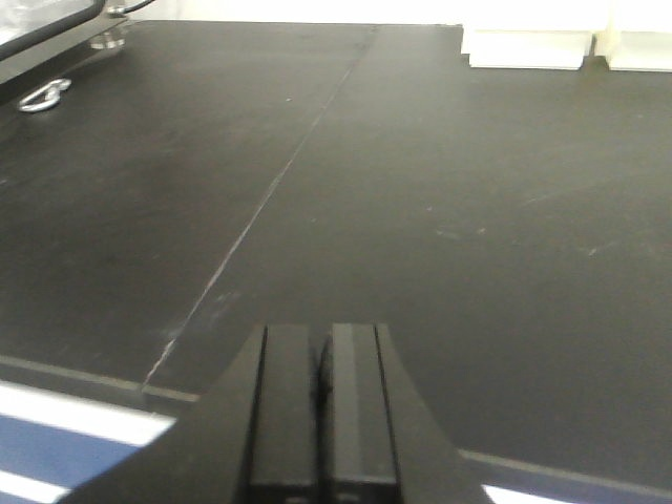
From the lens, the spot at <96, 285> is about 14 inches away.
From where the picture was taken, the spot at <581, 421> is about 10 inches away.
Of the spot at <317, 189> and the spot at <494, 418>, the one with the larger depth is the spot at <317, 189>.
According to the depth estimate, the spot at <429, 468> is 3 inches from the camera.
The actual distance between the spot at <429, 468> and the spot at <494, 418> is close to 8 inches.
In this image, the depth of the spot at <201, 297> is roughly 14 inches.
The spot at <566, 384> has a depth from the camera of 10 inches.
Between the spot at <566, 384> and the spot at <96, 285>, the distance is 12 inches.
